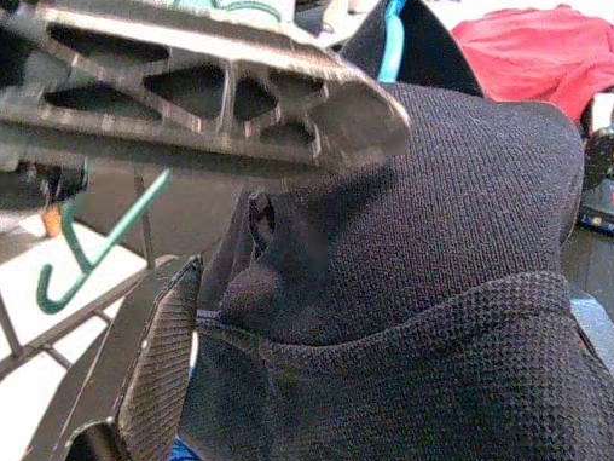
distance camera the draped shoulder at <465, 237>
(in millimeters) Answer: That's 78 mm.
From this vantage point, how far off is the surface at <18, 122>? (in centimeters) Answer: Somewhere near 7.4 cm.
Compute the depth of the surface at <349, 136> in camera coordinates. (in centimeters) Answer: About 8.6 cm from the camera.
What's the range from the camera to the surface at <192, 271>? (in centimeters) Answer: The depth is 9.8 cm.
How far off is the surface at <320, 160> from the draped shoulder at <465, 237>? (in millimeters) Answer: Roughly 28 mm.
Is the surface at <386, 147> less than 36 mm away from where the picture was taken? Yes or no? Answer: No.
